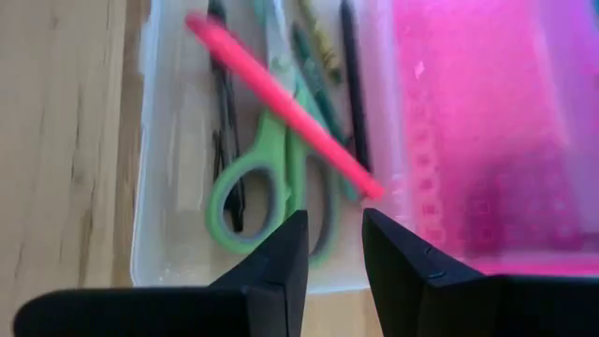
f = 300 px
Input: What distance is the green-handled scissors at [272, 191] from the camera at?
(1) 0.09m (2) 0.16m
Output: 2
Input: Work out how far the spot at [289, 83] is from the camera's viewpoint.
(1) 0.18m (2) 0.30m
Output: 1
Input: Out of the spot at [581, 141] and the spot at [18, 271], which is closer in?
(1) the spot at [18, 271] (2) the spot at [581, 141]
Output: 1
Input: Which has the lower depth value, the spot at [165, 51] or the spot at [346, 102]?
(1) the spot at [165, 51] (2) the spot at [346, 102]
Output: 1
